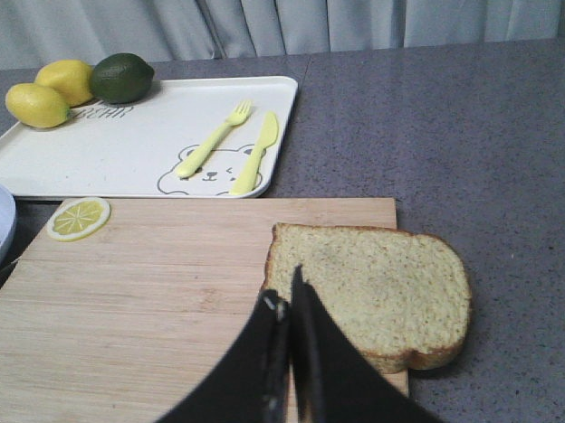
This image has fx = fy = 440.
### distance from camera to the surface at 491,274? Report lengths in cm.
35

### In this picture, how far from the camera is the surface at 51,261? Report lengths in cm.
39

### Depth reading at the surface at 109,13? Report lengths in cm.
71

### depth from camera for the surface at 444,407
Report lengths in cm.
28

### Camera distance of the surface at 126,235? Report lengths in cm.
41

